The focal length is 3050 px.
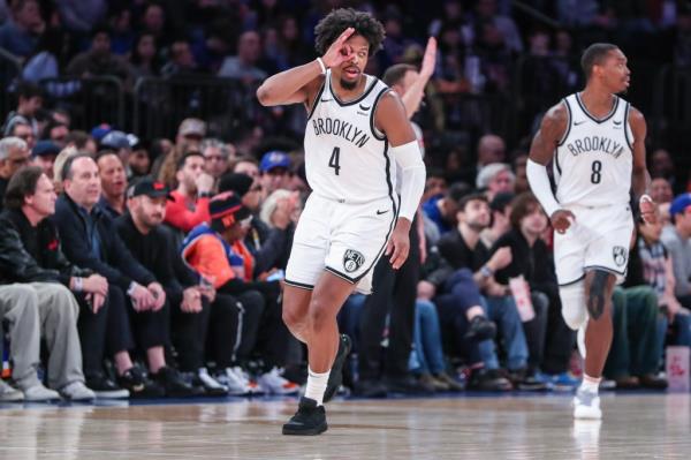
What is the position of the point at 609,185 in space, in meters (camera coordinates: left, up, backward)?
(-1.74, 0.30, -20.03)

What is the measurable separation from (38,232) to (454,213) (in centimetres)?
783

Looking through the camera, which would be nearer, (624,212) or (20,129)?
(624,212)

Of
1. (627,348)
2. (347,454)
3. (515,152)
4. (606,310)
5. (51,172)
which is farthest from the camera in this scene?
(515,152)

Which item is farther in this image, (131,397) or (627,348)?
(627,348)

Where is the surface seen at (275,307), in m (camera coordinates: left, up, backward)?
(0.55, -0.61, -24.05)

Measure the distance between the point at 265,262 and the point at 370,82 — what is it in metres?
8.12

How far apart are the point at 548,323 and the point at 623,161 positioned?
316 inches

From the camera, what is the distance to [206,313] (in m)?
22.9

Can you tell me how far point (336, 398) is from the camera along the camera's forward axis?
2333 centimetres

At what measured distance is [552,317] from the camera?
28.0 m

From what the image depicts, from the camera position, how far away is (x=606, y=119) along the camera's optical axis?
20.1 meters

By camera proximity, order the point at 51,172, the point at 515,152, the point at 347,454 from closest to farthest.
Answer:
1. the point at 347,454
2. the point at 51,172
3. the point at 515,152

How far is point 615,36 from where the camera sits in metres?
42.0

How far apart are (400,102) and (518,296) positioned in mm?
10262

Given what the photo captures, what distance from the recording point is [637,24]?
4259 cm

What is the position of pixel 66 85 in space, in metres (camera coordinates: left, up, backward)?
(2.78, 1.43, -30.30)

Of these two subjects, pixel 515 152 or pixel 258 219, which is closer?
pixel 258 219

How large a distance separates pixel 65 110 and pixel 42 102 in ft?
4.78

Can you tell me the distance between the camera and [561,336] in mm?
27859

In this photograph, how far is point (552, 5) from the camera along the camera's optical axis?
44.3m

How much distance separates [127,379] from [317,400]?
6002 mm

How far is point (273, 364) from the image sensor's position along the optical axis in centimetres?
2417
